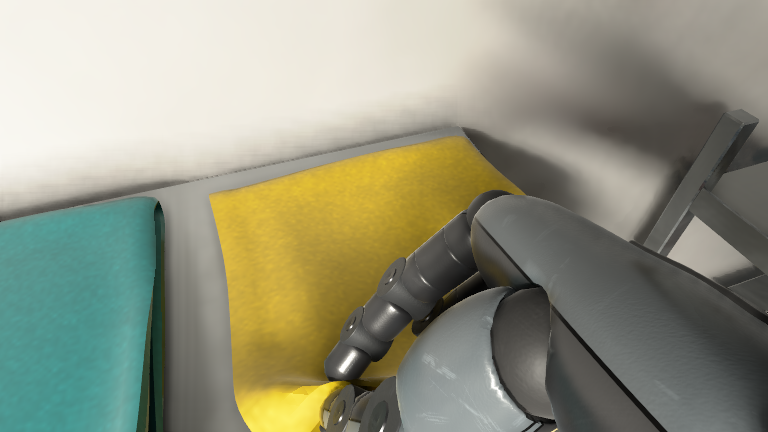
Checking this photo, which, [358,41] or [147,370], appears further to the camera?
[358,41]

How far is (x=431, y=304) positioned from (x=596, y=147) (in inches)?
17.56

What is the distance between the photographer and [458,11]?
0.35 m

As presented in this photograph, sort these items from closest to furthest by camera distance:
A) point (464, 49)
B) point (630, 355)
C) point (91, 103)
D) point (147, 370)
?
point (630, 355) → point (147, 370) → point (91, 103) → point (464, 49)

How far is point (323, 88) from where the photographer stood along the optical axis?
356mm

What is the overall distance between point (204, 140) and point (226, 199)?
0.07 meters

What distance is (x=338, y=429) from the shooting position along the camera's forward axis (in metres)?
0.14

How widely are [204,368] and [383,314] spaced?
0.14 m

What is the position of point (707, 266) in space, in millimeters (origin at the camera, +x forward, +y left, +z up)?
(907, -658, -103)

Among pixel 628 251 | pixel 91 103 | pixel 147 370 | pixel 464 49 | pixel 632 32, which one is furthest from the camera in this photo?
pixel 632 32

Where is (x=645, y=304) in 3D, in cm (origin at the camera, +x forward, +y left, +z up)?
(6.7, -3.9, -1.3)

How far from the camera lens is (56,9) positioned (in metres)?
0.26

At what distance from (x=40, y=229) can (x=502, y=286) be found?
323mm

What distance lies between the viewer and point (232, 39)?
308mm

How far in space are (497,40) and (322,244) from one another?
0.24 metres

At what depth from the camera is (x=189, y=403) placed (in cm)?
23.7

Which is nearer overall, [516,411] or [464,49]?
[516,411]

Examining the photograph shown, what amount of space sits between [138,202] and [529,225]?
0.30m

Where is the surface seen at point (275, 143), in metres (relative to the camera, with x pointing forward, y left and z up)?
(0.375, 0.091, 0.061)

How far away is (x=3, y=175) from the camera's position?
318 millimetres

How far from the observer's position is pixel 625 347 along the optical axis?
0.206ft

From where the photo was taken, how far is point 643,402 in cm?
5.7

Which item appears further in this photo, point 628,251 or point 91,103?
point 91,103
